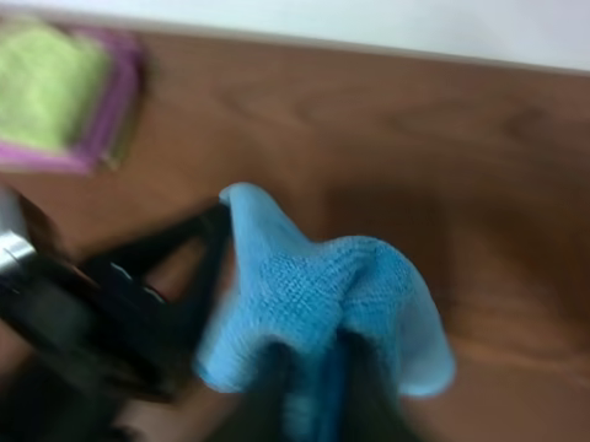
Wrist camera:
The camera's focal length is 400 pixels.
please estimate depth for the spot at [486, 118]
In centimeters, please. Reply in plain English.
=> In this image, the depth of the spot at [486, 118] is roughly 43.8 centimeters.
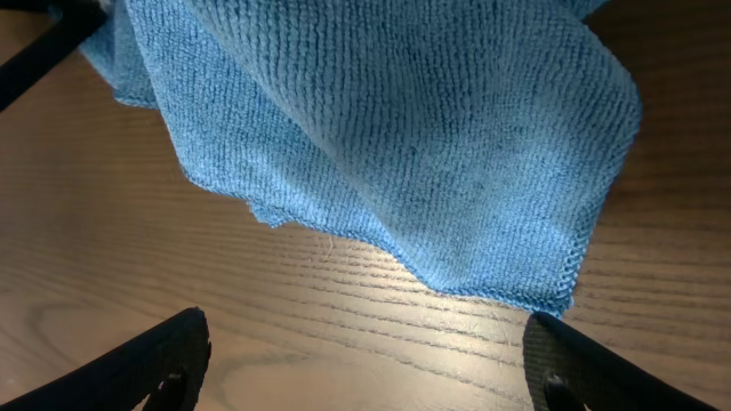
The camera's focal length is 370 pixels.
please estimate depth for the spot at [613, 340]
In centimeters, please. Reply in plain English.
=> In this image, the depth of the spot at [613, 340] is roughly 12.3 centimeters.
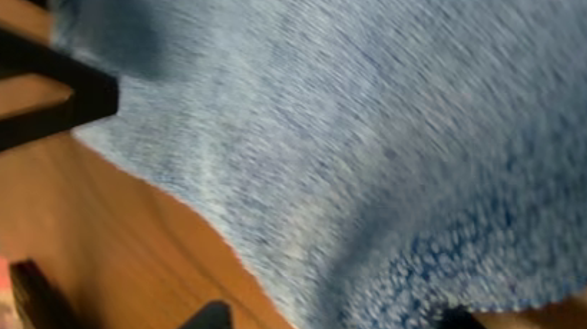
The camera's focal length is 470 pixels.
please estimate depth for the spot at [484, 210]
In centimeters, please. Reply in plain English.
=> In this image, the depth of the spot at [484, 210] is roughly 9.4 centimeters.
